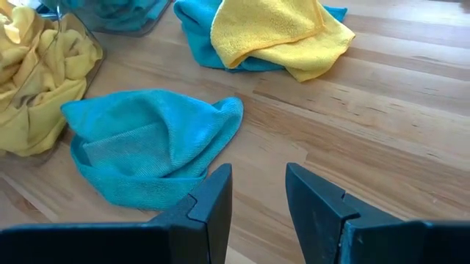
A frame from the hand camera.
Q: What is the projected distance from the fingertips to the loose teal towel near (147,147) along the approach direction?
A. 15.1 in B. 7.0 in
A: B.
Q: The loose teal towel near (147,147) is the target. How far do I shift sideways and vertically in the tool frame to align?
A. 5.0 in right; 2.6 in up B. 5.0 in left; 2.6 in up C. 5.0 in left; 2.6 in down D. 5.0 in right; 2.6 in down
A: C.
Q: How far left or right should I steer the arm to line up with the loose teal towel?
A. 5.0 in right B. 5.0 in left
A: B.
